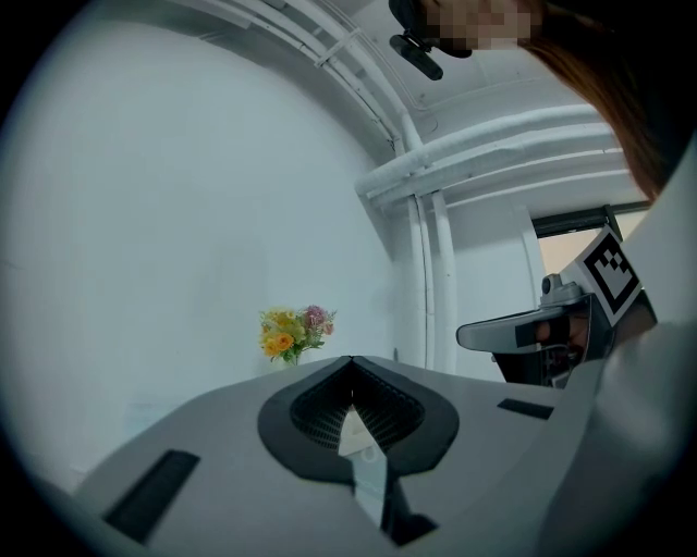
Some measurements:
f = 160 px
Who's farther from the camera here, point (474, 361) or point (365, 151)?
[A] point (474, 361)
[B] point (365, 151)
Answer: [B]
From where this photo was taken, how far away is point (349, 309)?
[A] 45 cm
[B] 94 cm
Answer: [B]
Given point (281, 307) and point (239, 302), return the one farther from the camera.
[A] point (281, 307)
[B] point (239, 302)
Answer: [A]
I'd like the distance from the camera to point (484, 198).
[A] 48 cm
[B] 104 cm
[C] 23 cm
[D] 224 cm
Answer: [B]
